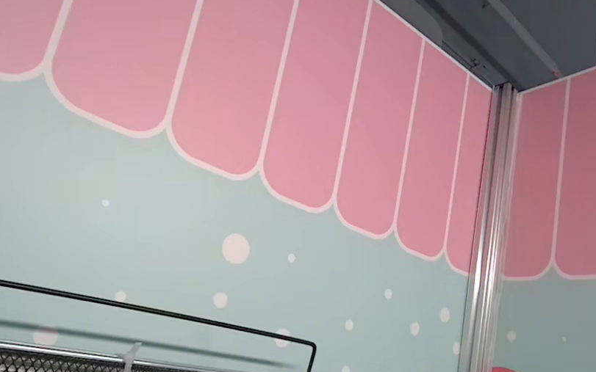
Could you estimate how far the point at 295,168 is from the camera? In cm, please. Estimated at 59.9 centimetres.
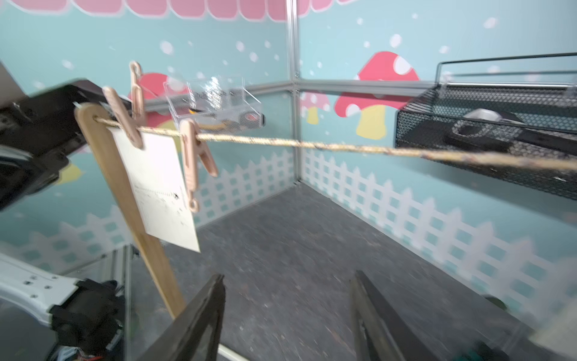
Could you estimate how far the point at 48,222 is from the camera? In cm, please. Estimated at 56.4 centimetres.
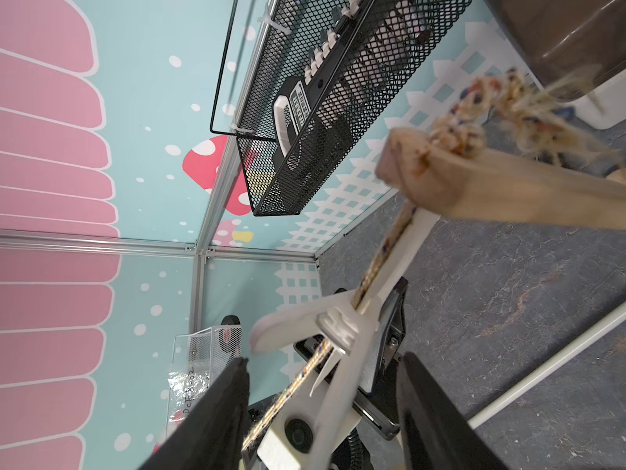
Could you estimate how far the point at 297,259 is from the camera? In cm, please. Estimated at 104.1 centimetres.
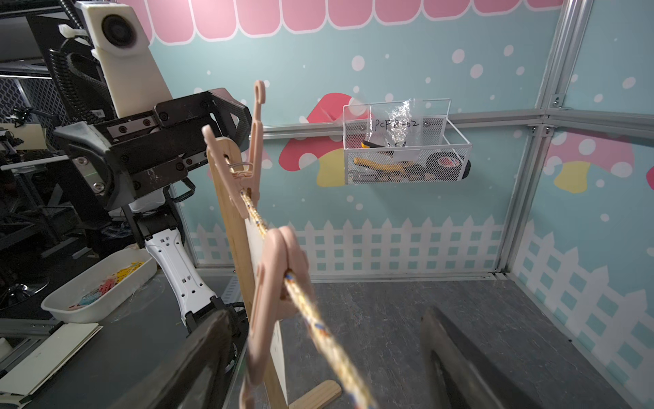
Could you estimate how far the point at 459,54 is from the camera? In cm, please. Estimated at 52.9 centimetres.
